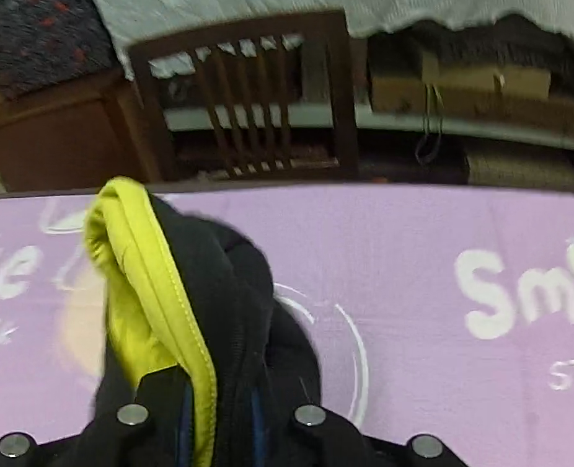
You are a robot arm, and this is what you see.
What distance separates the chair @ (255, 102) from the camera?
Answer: 68.1 centimeters
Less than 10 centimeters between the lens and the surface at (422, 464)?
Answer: Yes
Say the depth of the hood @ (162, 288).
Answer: 9.9 centimeters
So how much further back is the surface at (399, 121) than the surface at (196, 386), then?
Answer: 76.6 centimeters
